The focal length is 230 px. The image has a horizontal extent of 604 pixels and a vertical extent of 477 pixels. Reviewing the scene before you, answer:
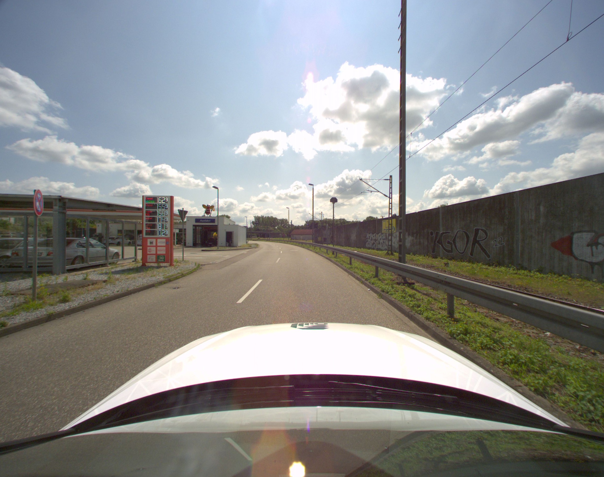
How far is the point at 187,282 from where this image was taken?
325 inches

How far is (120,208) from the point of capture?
1210cm

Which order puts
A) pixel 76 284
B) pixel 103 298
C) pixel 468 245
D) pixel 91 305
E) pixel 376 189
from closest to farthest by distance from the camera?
pixel 91 305 < pixel 103 298 < pixel 76 284 < pixel 468 245 < pixel 376 189

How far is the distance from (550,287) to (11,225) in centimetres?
8509

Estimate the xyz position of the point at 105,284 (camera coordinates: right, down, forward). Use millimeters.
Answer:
(-6088, 1430, 6865)

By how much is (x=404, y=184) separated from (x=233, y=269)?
8580 millimetres

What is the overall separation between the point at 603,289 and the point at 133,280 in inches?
621

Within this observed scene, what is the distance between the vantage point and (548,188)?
10184mm

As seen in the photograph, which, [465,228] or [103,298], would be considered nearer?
[103,298]

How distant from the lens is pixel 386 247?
89.1ft

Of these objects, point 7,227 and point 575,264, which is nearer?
point 575,264

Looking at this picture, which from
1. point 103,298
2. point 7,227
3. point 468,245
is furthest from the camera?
point 7,227

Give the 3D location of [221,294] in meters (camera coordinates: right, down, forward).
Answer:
(-2.34, 1.57, 6.20)

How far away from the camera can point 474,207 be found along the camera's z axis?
14.3 metres

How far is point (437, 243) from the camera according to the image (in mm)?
18121

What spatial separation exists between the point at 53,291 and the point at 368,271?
9.46 m

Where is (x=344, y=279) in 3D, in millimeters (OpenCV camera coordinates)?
(1368, 1490, 8104)

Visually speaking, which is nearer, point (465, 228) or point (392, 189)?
point (465, 228)

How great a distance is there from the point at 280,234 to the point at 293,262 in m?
56.9

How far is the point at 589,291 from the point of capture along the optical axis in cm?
668

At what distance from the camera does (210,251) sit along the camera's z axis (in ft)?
82.9

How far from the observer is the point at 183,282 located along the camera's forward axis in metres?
8.30

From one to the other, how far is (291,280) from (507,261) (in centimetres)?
1205
